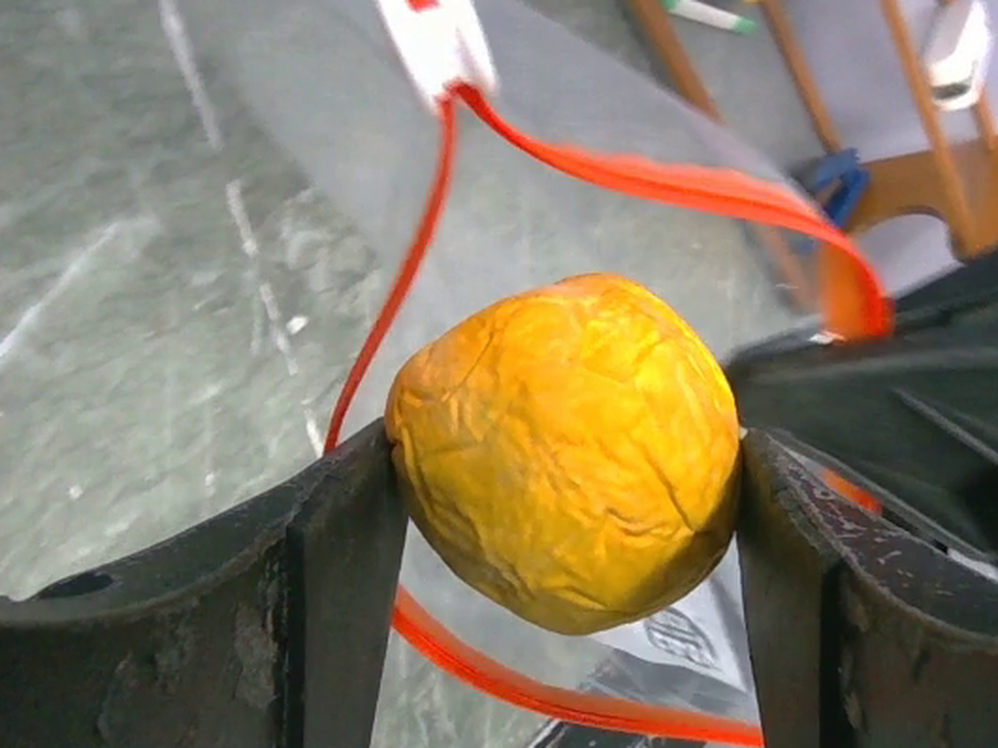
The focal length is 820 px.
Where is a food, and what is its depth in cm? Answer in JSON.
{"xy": [562, 411], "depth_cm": 11.4}
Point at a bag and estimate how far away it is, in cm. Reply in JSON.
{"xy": [547, 208], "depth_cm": 48.0}
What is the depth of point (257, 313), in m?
0.337
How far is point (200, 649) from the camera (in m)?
0.072
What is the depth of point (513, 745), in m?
0.432
